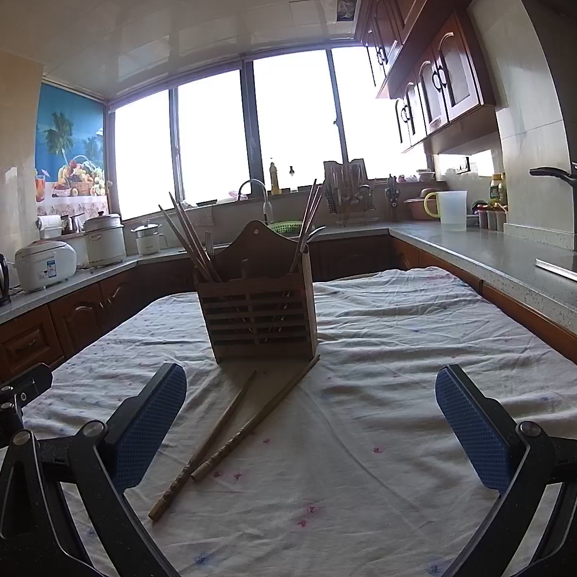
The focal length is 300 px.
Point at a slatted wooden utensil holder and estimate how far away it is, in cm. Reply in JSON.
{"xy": [260, 314], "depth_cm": 37.8}
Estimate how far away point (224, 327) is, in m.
0.39
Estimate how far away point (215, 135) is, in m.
2.10
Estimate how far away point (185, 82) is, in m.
1.96
